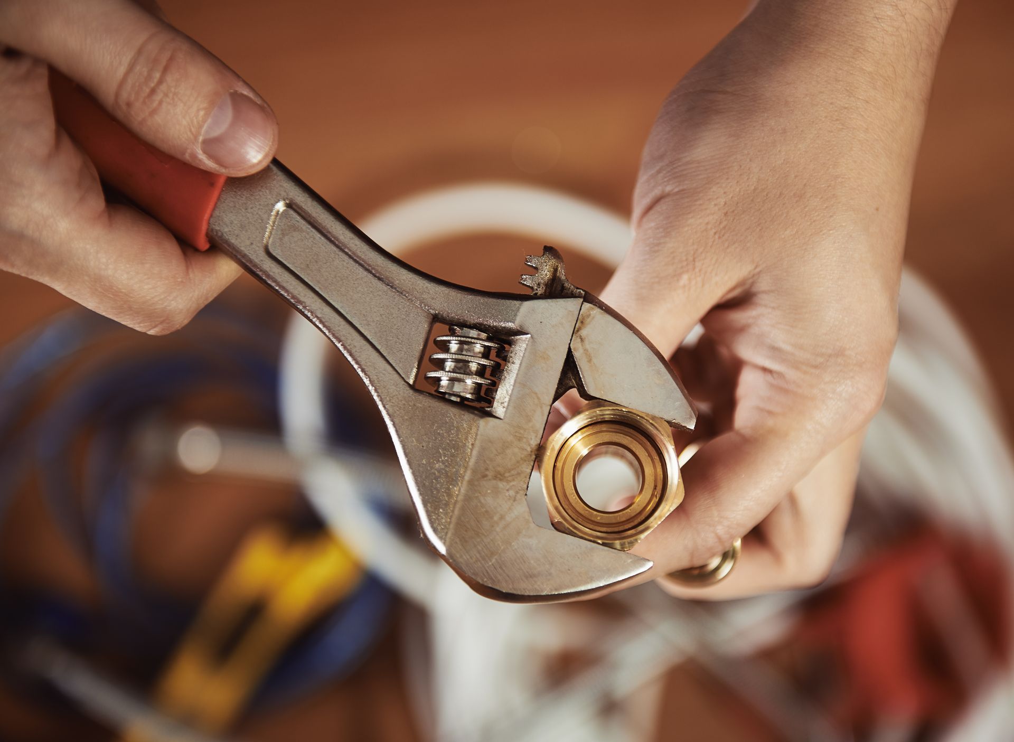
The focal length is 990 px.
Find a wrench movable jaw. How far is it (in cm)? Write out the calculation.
Location: (626, 367)
Endpoints: (577, 322), (693, 428)
Span in pixels = √((693 - 577)² + (428 - 322)²) = 157 px
Real span ≈ 3.1 cm
Distance from the camera = focal length × real span / span in pixels = 990 × 3.1 / 157 = 19.5 cm
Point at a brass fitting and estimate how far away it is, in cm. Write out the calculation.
Location: (621, 443)
Endpoints: (589, 540), (633, 410)
Span in pixels = √((633 - 589)² + (540 - 410)²) = 137 px
Real span ≈ 2.7 cm
Distance from the camera = focal length × real span / span in pixels = 990 × 2.7 / 137 = 19.5 cm
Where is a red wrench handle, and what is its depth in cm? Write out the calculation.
Location: (137, 164)
Endpoints: (50, 89), (208, 243)
Span in pixels = √((208 - 50)² + (243 - 89)²) = 221 px
Real span ≈ 4.7 cm
Distance from the camera = focal length × real span / span in pixels = 990 × 4.7 / 221 = 21.1 cm
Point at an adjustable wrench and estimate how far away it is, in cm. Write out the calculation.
Location: (395, 341)
Endpoints: (50, 78), (649, 565)
Span in pixels = √((649 - 50)² + (565 - 78)²) = 772 px
Real span ≈ 15.4 cm
Distance from the camera = focal length × real span / span in pixels = 990 × 15.4 / 772 = 19.7 cm
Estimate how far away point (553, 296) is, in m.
0.20
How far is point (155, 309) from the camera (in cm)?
23.8
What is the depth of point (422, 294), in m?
0.20
